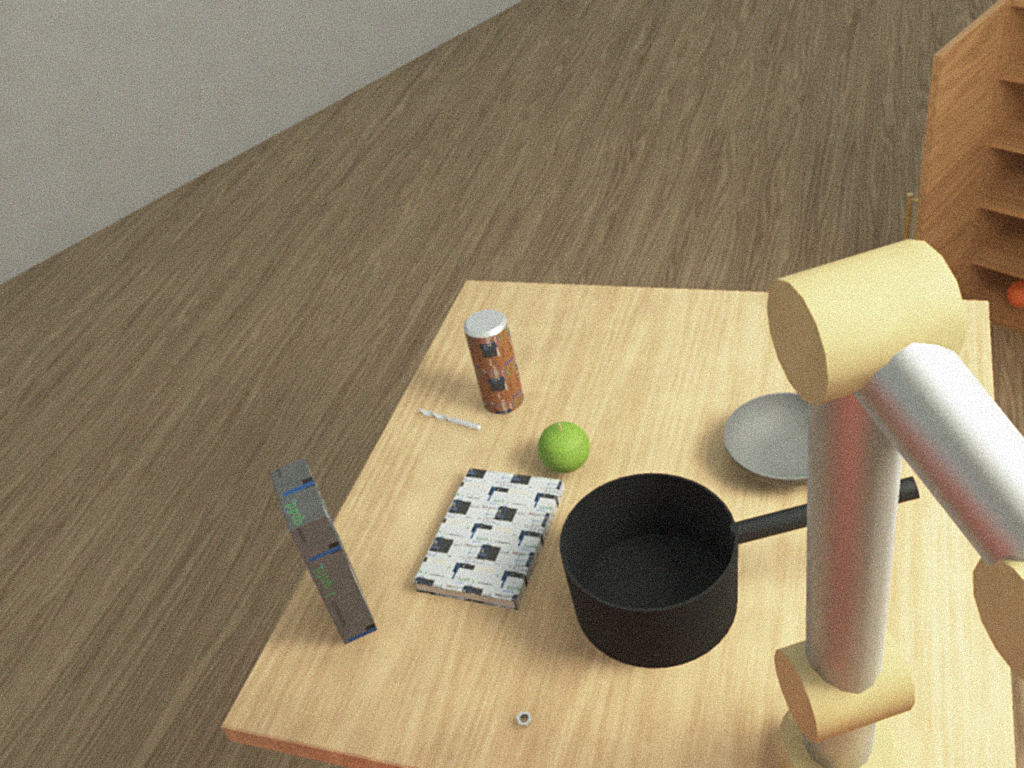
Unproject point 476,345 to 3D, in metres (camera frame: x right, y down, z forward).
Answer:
(-0.042, -0.046, 1.187)

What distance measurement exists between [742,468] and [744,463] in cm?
3.4

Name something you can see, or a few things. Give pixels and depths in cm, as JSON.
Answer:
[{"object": "can", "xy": [494, 361], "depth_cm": 119.9}]

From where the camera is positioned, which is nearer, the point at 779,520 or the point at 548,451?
the point at 779,520

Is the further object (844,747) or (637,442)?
(637,442)

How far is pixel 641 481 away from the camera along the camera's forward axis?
101.9 centimetres

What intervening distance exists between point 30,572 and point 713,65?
2.627 metres

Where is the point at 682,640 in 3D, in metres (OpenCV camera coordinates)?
(0.158, 0.238, 0.924)

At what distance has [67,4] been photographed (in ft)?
9.721

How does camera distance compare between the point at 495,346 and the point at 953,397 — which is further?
the point at 495,346

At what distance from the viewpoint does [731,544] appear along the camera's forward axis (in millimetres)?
972

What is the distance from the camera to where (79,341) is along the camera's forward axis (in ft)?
9.206

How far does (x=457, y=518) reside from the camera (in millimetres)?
1121

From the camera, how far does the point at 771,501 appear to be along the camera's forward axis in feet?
3.547

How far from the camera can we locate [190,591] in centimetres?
202.8

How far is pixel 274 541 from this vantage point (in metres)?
2.093

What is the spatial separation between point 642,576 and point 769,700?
0.597ft

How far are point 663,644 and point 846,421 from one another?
1.381ft
